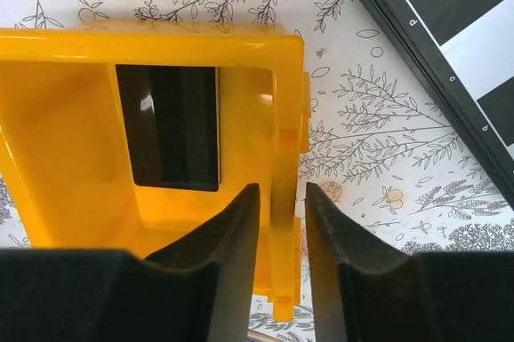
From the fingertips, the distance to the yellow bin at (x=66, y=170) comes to 104 mm.
